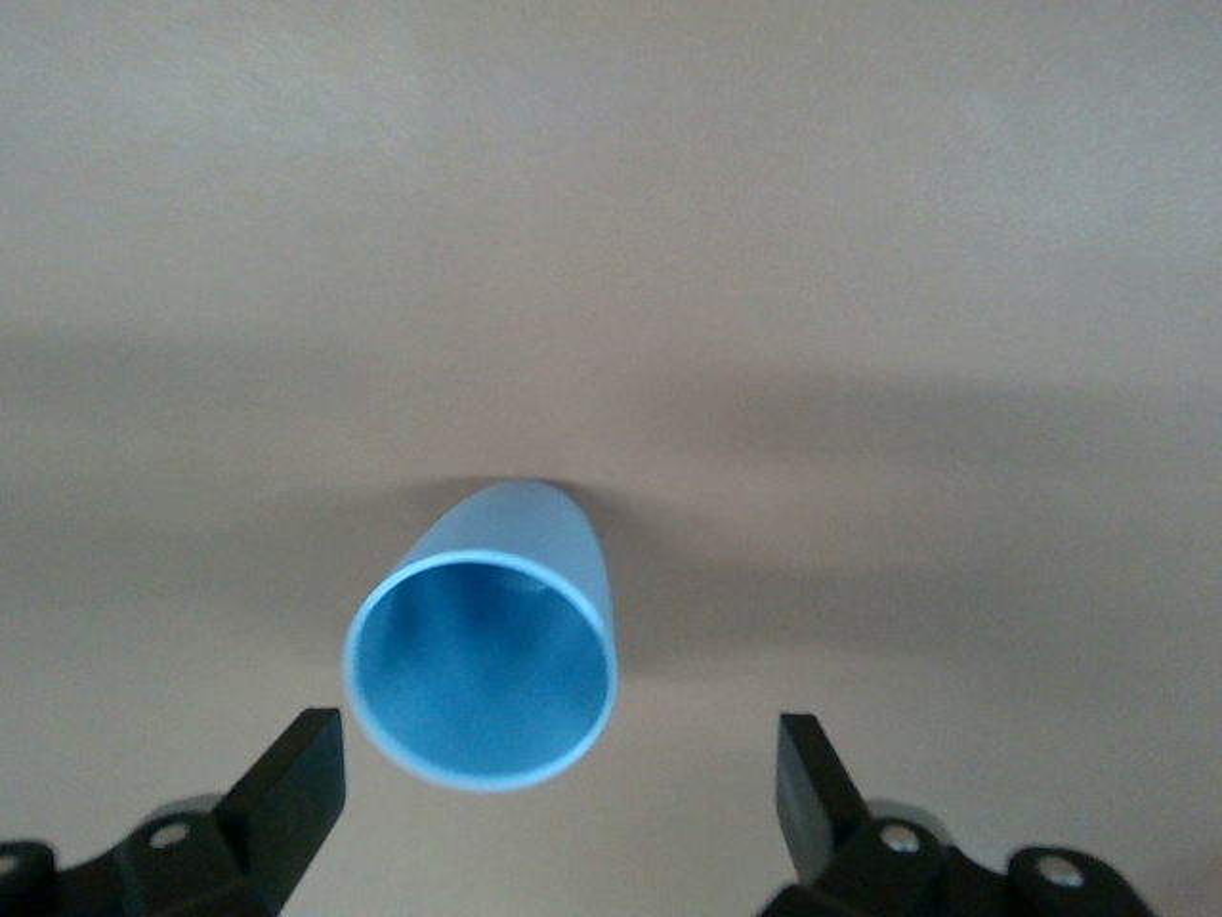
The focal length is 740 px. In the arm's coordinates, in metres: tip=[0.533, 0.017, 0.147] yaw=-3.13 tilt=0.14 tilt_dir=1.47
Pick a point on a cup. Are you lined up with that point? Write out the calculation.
Cup: at (482, 671)
Spot straight below the gripper: (585, 563)
Error right in the image ≈ -0.038 m
Error up in the image ≈ -0.042 m
Image right, in the arm's axes = (cos(yaw), sin(yaw)) = (cos(-3.13), sin(-3.13)) = (-1.000, -0.012)
Image up, in the arm's axes = (-sin(yaw), cos(yaw)) = (0.012, -1.000)
Move = error right * image right + error up * image up = -0.038 * (-1.000, -0.012) + (-0.042) * (0.012, -1.000) = (0.037, 0.042) m
Target = tip + move = (0.533, 0.017) + (0.037, 0.042) = (0.570, 0.059) m
Distance to move = sqrt(0.037^2 + 0.042^2) = 0.056 m
Lined up (within 0.02 m)? 0.056 >= 0.02, so no
